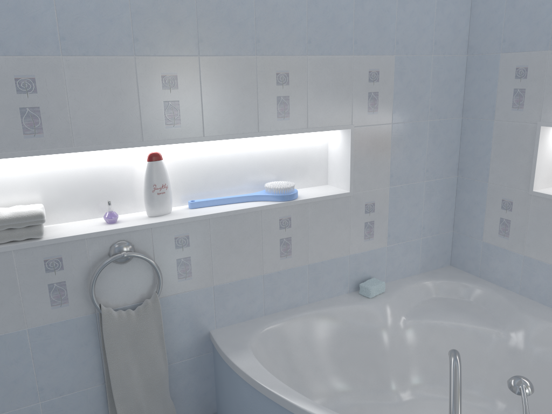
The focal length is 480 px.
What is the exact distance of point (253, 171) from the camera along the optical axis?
235cm

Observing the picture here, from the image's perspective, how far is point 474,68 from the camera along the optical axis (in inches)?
101

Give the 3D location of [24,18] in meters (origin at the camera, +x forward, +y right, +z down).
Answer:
(1.61, -0.85, -0.63)

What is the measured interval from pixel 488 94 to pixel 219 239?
1.59 metres

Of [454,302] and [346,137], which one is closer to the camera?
[346,137]

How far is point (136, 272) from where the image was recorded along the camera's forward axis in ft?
6.53

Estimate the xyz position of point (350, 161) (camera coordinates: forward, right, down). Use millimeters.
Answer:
(2371, 370, -226)

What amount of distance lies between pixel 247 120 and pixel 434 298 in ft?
4.85

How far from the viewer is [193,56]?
1901 millimetres

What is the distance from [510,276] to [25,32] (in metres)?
2.48

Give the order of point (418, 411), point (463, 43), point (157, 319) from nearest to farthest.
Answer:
point (157, 319) < point (418, 411) < point (463, 43)

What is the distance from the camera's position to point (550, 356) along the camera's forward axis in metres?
2.16

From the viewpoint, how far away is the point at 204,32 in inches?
74.8

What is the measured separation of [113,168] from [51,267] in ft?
1.56

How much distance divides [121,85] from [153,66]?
15 cm

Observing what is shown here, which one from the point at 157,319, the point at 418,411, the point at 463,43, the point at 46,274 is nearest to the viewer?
the point at 46,274

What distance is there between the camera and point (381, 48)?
91.0 inches

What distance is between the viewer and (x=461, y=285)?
268 cm

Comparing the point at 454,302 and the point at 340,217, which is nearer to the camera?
the point at 340,217

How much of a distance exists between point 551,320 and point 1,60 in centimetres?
252

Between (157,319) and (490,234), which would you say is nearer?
(157,319)

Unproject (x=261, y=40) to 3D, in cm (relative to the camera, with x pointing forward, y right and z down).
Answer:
(202, -6, -70)

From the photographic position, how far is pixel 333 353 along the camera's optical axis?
2382 mm
